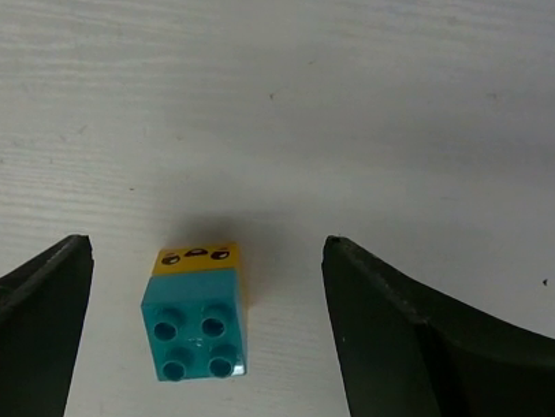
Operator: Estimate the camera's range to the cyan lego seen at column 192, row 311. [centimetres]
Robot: 17.5
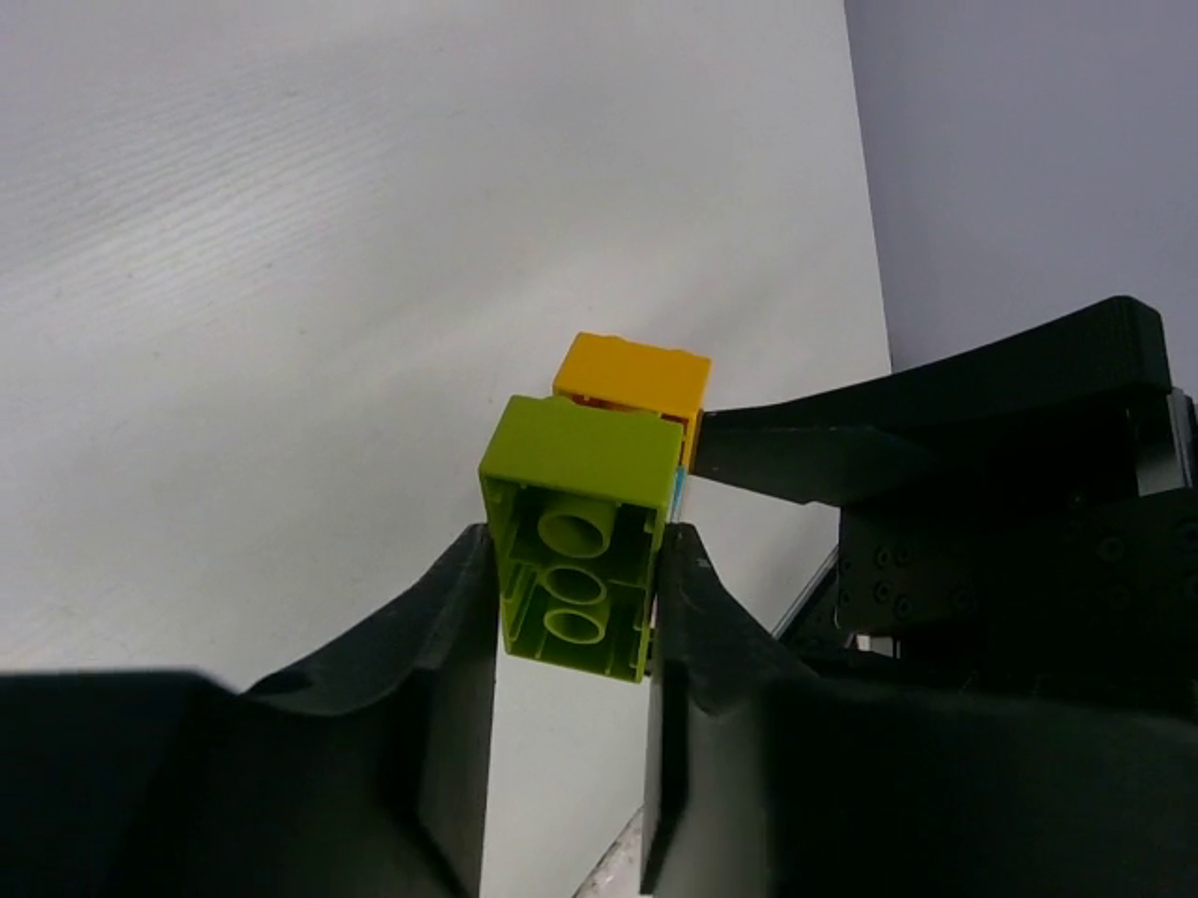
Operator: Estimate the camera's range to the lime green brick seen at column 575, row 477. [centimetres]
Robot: 12.1
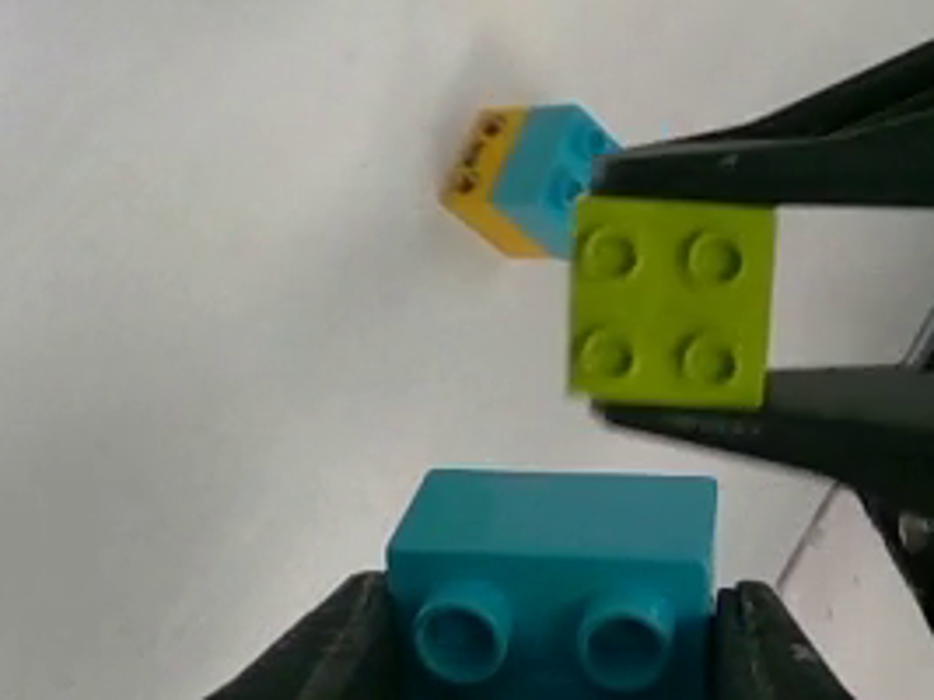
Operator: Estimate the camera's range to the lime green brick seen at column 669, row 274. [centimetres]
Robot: 20.5
